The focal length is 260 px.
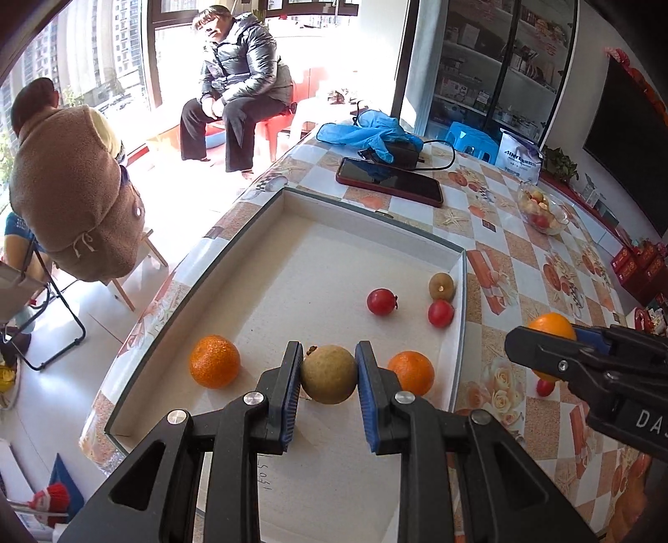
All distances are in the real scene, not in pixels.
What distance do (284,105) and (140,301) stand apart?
1.198 metres

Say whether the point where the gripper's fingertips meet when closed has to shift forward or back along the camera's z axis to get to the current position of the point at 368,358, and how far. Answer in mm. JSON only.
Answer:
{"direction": "back", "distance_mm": 28}

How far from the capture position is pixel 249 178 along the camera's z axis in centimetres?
126.3

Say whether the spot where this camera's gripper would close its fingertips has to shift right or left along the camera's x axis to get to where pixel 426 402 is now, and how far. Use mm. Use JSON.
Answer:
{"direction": "right", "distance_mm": 33}

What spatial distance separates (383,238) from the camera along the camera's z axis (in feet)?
0.873

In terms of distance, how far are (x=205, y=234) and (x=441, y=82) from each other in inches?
73.25

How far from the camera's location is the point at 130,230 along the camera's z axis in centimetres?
62.3

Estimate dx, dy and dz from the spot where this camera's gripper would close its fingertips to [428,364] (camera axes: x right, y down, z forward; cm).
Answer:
(7.2, 2.2, 3.6)

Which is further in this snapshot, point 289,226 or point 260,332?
point 289,226

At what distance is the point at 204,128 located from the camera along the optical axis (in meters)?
1.148

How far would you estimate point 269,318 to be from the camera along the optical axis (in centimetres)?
20.7

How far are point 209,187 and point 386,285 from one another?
4.420 feet

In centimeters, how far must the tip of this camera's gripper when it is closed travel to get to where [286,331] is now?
7.8

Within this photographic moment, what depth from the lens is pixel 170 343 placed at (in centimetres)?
16.7

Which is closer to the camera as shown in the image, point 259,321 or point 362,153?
point 259,321

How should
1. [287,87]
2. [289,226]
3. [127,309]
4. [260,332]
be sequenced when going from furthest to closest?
[287,87] → [127,309] → [289,226] → [260,332]

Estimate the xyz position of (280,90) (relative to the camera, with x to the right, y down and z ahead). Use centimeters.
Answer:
(-24.7, -101.5, 104.0)

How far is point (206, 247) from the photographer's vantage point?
247 mm

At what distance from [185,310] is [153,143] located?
1.725m

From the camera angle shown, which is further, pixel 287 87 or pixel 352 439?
pixel 287 87

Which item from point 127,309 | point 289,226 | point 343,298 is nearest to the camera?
point 343,298

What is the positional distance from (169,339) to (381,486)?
0.616 ft

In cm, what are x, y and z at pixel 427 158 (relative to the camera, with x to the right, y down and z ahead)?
(20.0, -25.5, 44.3)

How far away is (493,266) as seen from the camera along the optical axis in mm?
274

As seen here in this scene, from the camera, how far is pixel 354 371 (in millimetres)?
105

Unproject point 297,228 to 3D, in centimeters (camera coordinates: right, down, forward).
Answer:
(-3.3, -6.1, 27.4)

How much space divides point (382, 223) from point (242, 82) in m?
1.205
